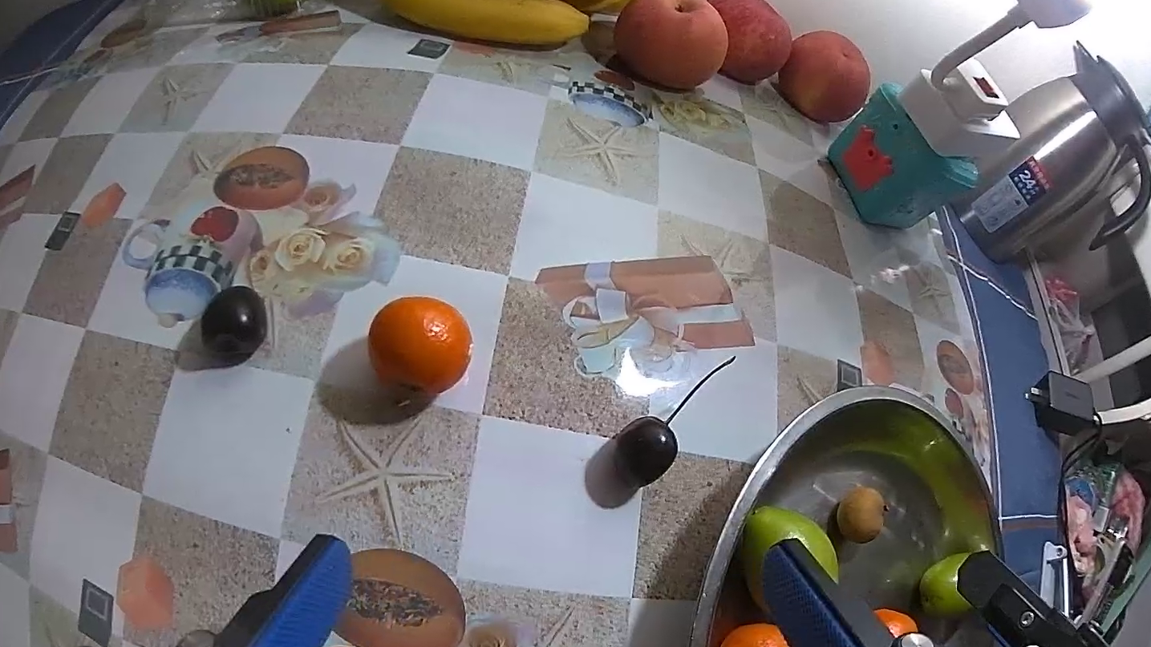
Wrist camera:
Would sliding the larger green fruit near x=768, y=526 a little leftward in the image bring it nearer to the tangerine near x=421, y=341?
(A) no
(B) yes
(B)
Would choosing the tangerine near x=421, y=341 be an error if the request was for whichever of the tangerine near x=421, y=341 and the larger green fruit near x=768, y=526 is further left in the image?
(A) no
(B) yes
(A)
